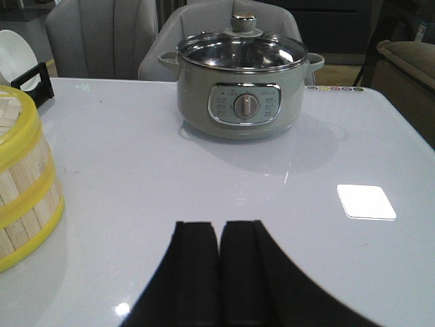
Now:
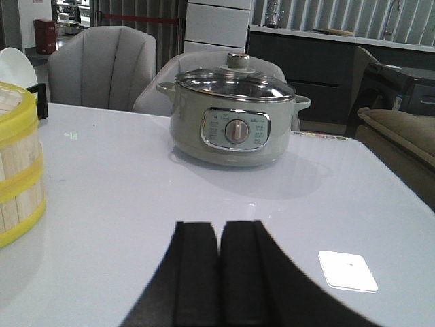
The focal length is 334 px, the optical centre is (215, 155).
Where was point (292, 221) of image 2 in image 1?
[307, 198]
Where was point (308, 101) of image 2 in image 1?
[322, 60]
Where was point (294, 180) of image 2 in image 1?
[308, 149]
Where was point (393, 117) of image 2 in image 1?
[416, 50]
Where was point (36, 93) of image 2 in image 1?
[38, 75]
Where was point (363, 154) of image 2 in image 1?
[382, 107]
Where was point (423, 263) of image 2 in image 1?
out of view
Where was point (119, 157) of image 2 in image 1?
[129, 137]
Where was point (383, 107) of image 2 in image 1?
[404, 37]
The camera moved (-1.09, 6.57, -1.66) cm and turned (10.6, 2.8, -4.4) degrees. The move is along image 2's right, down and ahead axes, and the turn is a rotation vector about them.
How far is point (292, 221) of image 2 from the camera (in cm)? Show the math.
Match in image 1: (307, 198)
Lens distortion: small
With the camera's turn undone = (307, 198) rotated by (-10.6, -2.8, 4.4) degrees = (287, 269)
Parallax in y = 269 - 221 = 48 px
Pixels from centre = 269 - 155 = 114 px
Depth = (focal length * move down - pixels from centre * move ahead) / parallax = (334 * 6.57 - 114 * (-1.66)) / 48 = (2194.38 - (-189.24)) / 48 = 2383.62 / 48 = 49.7 cm
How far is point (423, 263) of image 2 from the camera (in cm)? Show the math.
Match in image 1: out of view, so can't triangulate
Depth by eye ~ 43.7 cm
